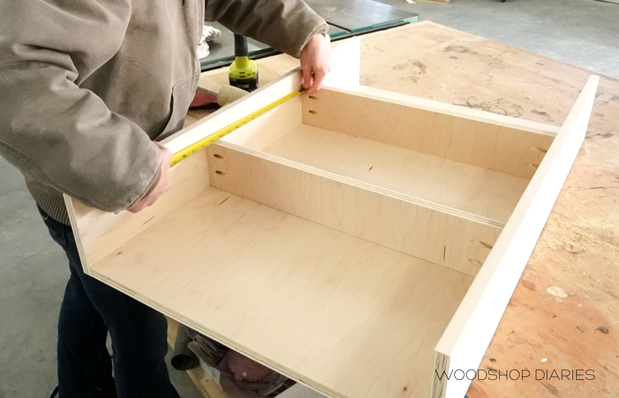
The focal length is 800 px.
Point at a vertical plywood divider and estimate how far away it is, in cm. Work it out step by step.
Pixel: (433, 129)
Endpoints: (304, 102), (546, 149)
Apparent size = √((546 - 304)² + (149 - 102)²) = 247 px
Real size ≈ 53.9 cm
Distance = focal length × real size / apparent size = 800 × 53.9 / 247 = 174.6 cm
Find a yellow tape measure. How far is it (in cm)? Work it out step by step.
Pixel: (228, 130)
Endpoints: (169, 163), (304, 89)
Apparent size = √((304 - 169)² + (163 - 89)²) = 154 px
Real size ≈ 31.3 cm
Distance = focal length × real size / apparent size = 800 × 31.3 / 154 = 162.6 cm
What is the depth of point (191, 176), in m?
1.63
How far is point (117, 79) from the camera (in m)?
1.45
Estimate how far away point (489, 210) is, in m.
1.58
